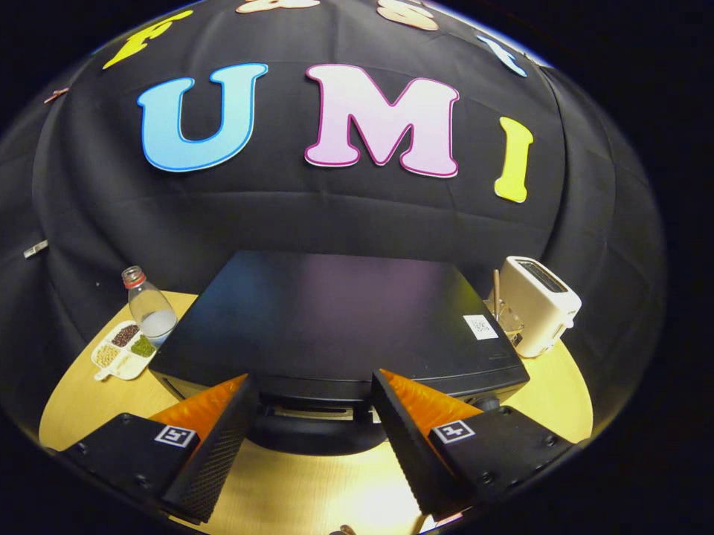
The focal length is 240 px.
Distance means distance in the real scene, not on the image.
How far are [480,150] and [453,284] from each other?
49.7 cm

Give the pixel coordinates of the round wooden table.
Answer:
(79,409)

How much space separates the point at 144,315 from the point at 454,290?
1.262 feet

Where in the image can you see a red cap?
(134, 281)

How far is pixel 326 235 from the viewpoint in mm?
568

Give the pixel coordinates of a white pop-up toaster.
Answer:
(537,305)

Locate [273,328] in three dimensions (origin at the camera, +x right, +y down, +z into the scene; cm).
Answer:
(-7.0, 5.9, 19.2)

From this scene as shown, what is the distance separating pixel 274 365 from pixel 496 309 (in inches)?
18.07

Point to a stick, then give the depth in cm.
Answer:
(497, 288), 45.5 cm

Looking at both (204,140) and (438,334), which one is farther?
(204,140)

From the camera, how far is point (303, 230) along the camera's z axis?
21.77 inches

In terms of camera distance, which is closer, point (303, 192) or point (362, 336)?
point (362, 336)

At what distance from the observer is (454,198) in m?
0.573

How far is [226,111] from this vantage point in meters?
0.372

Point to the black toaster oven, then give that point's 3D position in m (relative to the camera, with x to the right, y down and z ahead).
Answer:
[325,319], at (-0.027, 0.053, 0.210)

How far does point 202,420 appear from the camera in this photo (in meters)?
0.070

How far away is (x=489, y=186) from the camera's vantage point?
0.573 meters

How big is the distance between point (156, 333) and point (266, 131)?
488 mm

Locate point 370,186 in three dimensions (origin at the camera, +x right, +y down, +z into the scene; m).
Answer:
(0.036, -0.212, 0.527)

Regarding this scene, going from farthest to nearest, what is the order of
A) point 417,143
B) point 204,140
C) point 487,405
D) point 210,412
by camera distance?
point 417,143 → point 204,140 → point 487,405 → point 210,412

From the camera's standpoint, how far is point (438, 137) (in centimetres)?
48.9

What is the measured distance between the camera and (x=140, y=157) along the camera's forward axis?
0.361 meters
